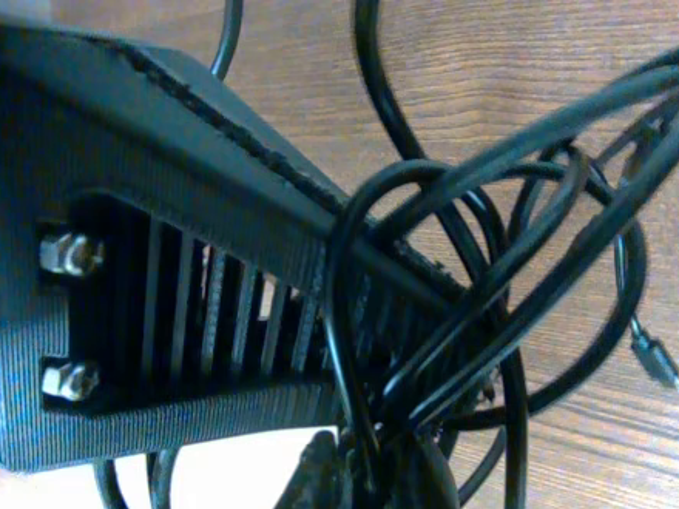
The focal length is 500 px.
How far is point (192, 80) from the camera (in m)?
0.085
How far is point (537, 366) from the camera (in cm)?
27.8
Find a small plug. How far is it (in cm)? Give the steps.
Position in the image: (653, 357)
Edge pixels: (638, 334), (674, 388)
Span in pixels = sqrt((674 - 638)^2 + (388 - 334)^2) = 65 px
True span ≈ 3.1 cm
Depth = focal length * true span / span in pixels = 500 * 3.1 / 65 = 23.8 cm
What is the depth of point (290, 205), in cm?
7.5
